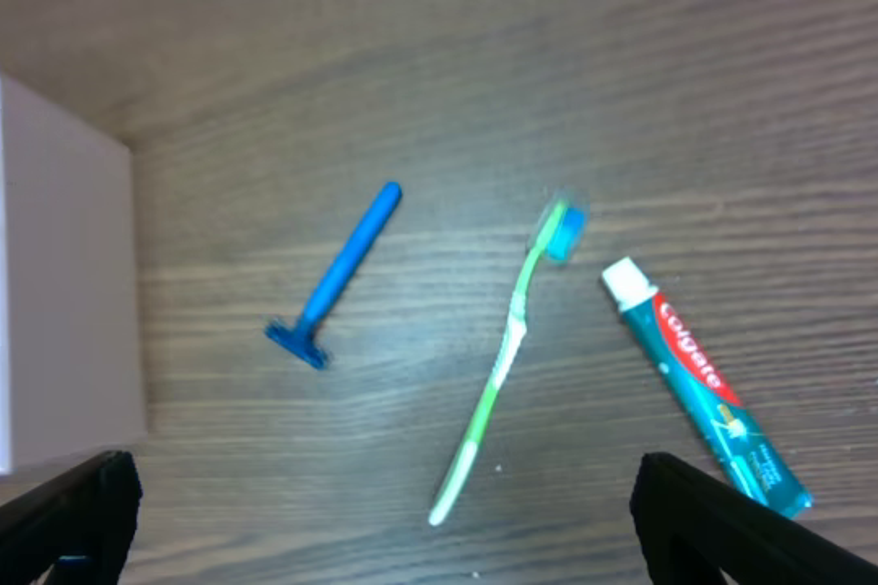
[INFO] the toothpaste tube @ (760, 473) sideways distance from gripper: 18.1 centimeters right
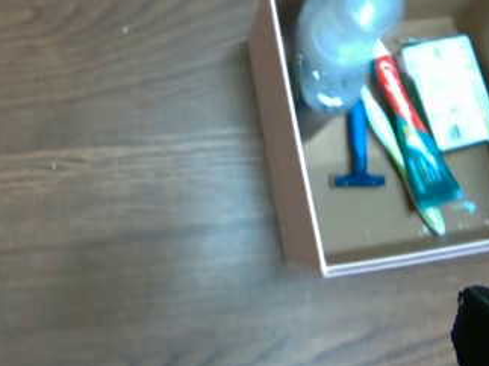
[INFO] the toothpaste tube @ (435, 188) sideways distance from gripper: 16.5 centimeters right
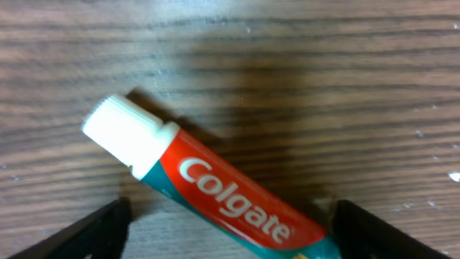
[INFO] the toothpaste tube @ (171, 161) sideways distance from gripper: 1.7 centimeters left
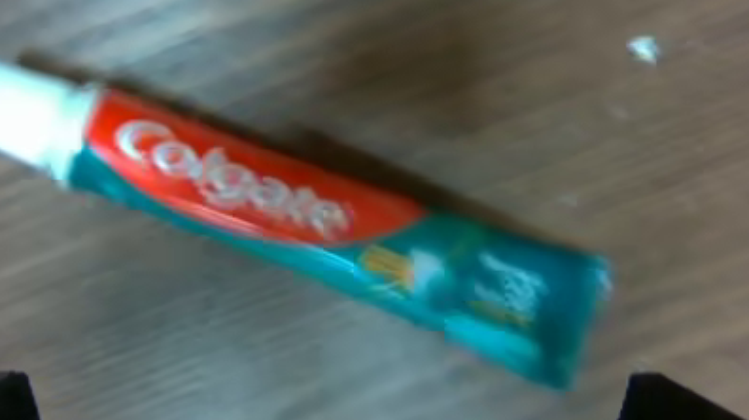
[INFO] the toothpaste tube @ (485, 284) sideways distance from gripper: 3.6 centimeters right
